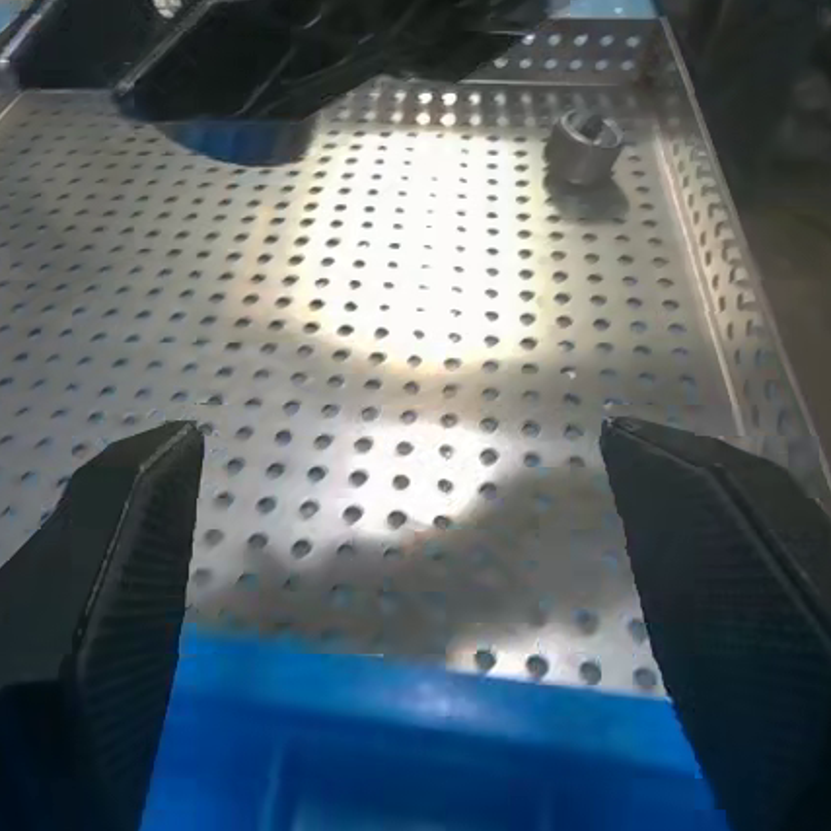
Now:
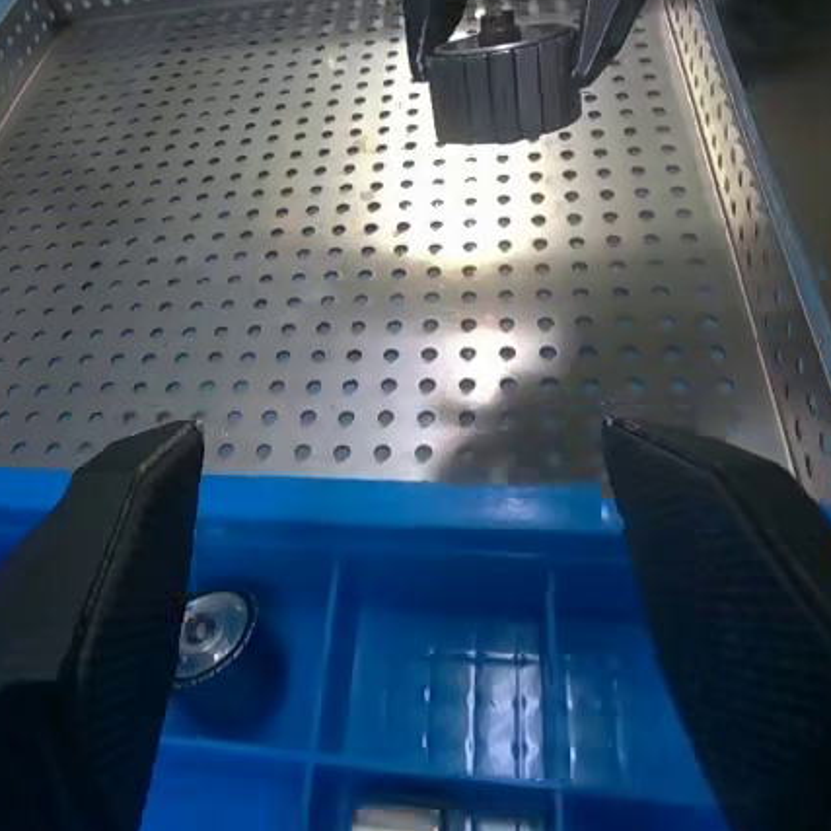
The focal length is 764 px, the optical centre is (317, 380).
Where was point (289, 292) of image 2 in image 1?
[253, 384]
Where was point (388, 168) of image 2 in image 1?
[369, 267]
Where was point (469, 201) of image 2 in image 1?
[455, 312]
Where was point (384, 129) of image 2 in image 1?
[367, 224]
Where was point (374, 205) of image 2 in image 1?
[352, 304]
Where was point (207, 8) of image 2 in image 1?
hidden
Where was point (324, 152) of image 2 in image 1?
[301, 241]
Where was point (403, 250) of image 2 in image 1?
[380, 357]
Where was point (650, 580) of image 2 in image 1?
on the gripper
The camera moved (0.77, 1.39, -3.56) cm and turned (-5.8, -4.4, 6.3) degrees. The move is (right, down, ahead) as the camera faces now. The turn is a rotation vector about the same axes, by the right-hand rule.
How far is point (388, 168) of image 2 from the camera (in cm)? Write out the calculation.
In image 1: (369, 267)
Lens distortion: small
Corrected for the turn = (369, 267) rotated by (5.8, 4.4, -6.3) degrees = (413, 177)
Parallax in x = 413 - 388 = 25 px
Pixels from centre = 413 - 317 = 96 px
Depth = (focal length · move right - pixels from centre · move ahead) / parallax = (764 · 0.77 - 96 · (-3.56)) / 25 = (588.28 - (-341.76)) / 25 = 930.04 / 25 = 37.2 cm
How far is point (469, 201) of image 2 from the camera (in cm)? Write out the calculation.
In image 1: (455, 312)
Lens distortion: small
Corrected for the turn = (455, 312) rotated by (5.8, 4.4, -6.3) degrees = (506, 213)
Parallax in x = 506 - 469 = 37 px
Pixels from centre = 506 - 317 = 189 px
Depth = (focal length · move right - pixels from centre · move ahead) / parallax = (764 · 0.77 - 189 · (-3.56)) / 37 = (588.28 - (-672.84)) / 37 = 1261.12 / 37 = 34.1 cm
